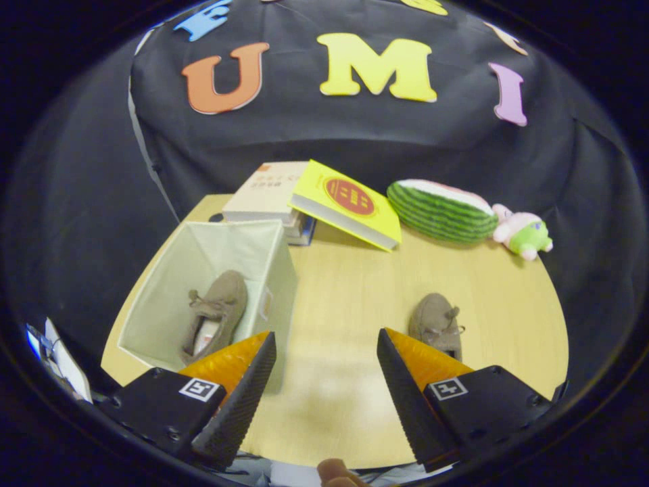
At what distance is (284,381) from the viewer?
0.884 feet

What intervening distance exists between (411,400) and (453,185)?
0.782 metres

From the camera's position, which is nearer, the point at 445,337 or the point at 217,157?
the point at 445,337

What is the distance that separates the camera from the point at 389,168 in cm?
64.3

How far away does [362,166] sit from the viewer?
65.3 centimetres

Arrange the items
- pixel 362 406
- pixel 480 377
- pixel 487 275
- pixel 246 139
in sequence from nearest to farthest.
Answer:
1. pixel 480 377
2. pixel 362 406
3. pixel 487 275
4. pixel 246 139

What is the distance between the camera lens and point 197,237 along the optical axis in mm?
347

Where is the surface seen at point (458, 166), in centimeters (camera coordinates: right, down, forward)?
(45.4, -30.3, 59.0)

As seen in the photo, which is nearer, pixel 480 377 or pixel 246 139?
pixel 480 377

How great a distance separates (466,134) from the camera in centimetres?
50.4

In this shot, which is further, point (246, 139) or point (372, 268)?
point (246, 139)

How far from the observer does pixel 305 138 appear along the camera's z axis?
0.606 meters

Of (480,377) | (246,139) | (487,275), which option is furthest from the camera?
(246,139)

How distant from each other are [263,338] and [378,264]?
36.9cm

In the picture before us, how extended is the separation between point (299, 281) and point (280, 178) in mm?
299

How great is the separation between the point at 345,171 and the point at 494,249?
1.760ft

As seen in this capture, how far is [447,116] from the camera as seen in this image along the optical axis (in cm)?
47.7

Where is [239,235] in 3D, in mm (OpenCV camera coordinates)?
(-135, -15, 330)

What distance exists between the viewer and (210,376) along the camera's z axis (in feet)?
0.247

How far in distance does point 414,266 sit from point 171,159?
3.220 feet

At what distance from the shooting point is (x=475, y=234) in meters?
0.418

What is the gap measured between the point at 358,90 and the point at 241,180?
1.775 feet

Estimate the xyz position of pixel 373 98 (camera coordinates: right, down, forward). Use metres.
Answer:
(0.144, -0.492, 0.489)
